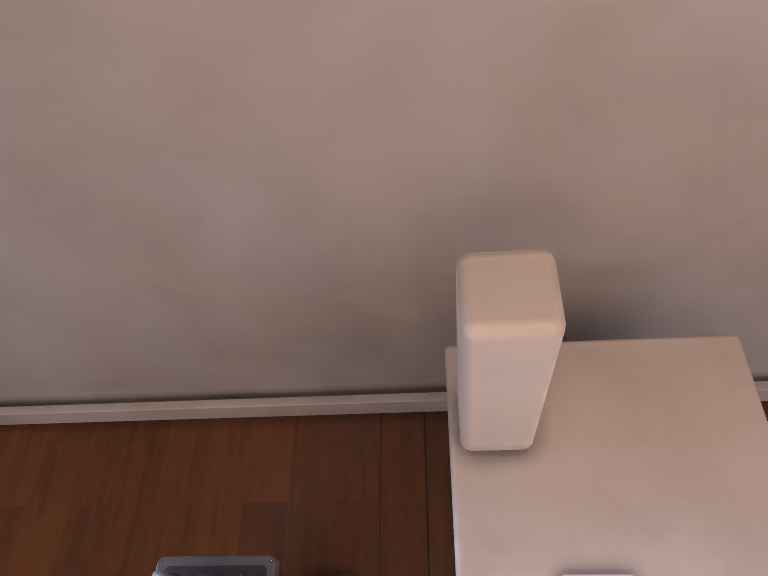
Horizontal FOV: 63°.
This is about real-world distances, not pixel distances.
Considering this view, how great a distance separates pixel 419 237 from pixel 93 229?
659mm

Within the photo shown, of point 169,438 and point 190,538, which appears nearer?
point 190,538

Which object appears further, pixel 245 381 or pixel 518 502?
pixel 245 381

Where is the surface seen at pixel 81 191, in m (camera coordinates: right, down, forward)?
(-0.564, -0.180, 1.163)

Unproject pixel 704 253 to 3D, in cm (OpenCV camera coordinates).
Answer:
(67.4, -7.3, 131.4)

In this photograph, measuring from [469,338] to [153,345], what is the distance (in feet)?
3.865

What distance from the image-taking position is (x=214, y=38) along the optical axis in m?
0.886

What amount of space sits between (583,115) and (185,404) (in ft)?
4.900

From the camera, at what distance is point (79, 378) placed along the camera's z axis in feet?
6.151

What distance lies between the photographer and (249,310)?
1528 millimetres

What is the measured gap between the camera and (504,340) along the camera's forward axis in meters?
0.765

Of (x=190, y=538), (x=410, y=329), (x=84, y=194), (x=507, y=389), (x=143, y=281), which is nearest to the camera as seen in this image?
(x=507, y=389)

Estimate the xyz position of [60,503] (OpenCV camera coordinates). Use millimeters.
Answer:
(-1022, 681, 1972)

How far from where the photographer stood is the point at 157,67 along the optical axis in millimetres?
929

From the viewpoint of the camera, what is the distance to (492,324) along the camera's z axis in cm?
75.8

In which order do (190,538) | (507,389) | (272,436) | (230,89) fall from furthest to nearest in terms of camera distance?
(272,436), (190,538), (230,89), (507,389)

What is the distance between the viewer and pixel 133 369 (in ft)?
5.966

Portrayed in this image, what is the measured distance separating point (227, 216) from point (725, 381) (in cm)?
99.4

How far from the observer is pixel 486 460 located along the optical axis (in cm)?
112.8

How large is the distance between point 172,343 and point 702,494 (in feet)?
4.218

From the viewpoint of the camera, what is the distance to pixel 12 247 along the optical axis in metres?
1.315

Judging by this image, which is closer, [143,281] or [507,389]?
[507,389]

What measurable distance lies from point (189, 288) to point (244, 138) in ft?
1.699
